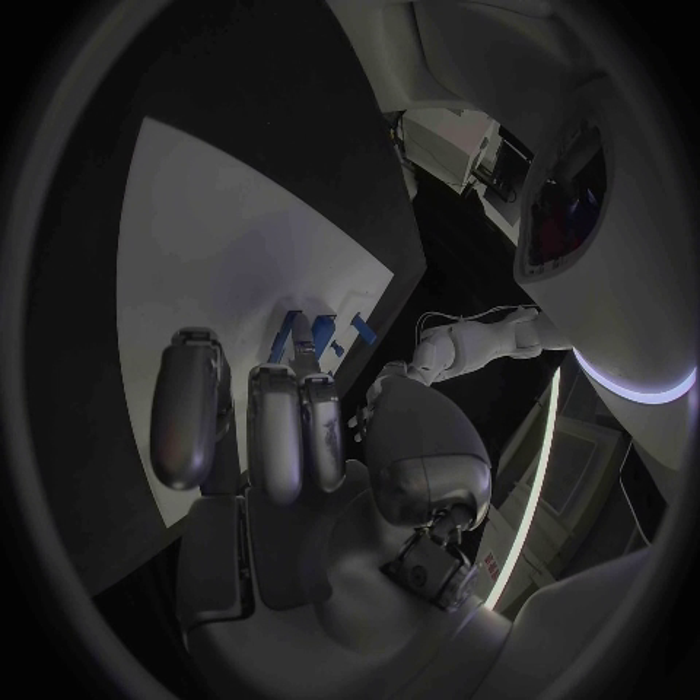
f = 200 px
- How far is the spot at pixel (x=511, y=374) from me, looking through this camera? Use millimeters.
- Along the camera's viewing axis, the spot at pixel (x=511, y=374) is 935 mm out.
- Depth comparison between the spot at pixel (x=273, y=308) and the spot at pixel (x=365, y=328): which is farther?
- Between the spot at pixel (x=273, y=308) and the spot at pixel (x=365, y=328), the more distant from the lens is the spot at pixel (x=365, y=328).
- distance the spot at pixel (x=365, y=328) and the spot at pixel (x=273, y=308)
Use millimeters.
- The 3D distance between the spot at pixel (x=365, y=328) and the spot at pixel (x=273, y=308) comes to 184 mm.
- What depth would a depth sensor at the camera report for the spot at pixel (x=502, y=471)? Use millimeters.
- The distance between the lens and the spot at pixel (x=502, y=471) is 1887 mm.
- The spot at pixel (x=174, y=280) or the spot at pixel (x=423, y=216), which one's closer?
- The nearer to the camera, of the spot at pixel (x=423, y=216) and the spot at pixel (x=174, y=280), is the spot at pixel (x=174, y=280).
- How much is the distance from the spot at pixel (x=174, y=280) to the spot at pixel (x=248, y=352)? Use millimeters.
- The segment joining the spot at pixel (x=174, y=280) and the spot at pixel (x=248, y=352) has a length of 92 mm.
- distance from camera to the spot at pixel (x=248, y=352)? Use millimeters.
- In this image, the depth of the spot at pixel (x=248, y=352) is roughly 163 mm.
